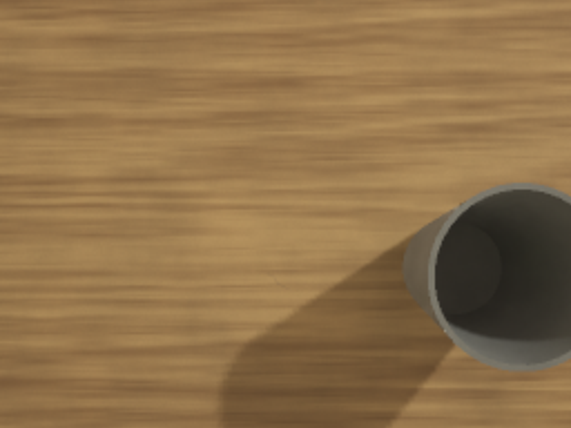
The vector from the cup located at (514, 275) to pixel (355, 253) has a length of eighty-nine millimetres.
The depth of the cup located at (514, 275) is four hundred eight millimetres.
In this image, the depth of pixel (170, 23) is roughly four hundred fourteen millimetres.
